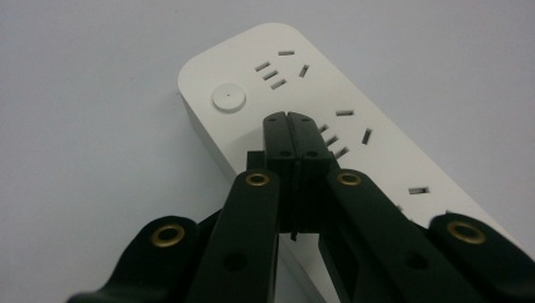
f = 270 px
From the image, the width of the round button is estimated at 1.4 centimeters.
